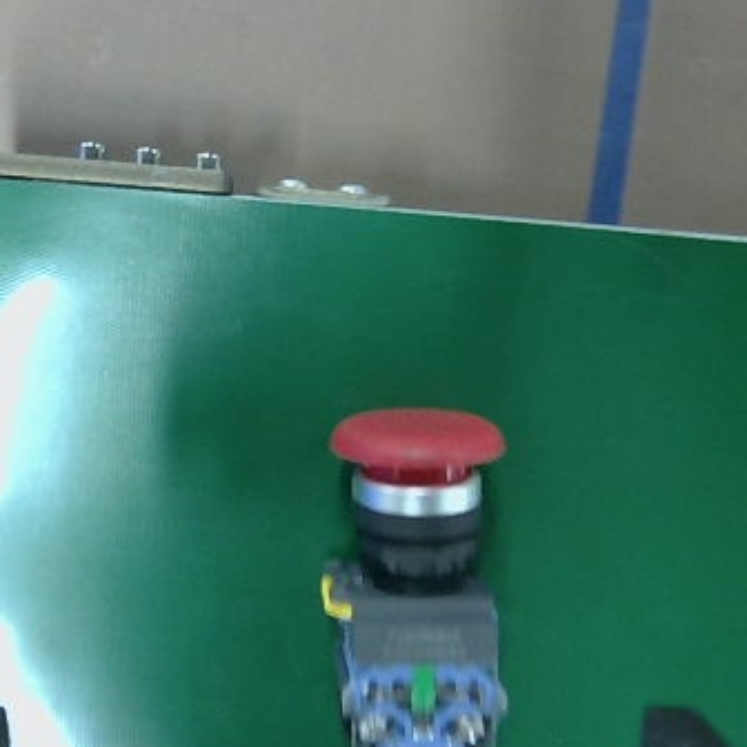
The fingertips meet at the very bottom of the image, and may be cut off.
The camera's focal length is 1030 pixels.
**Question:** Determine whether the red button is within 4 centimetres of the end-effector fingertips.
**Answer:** No

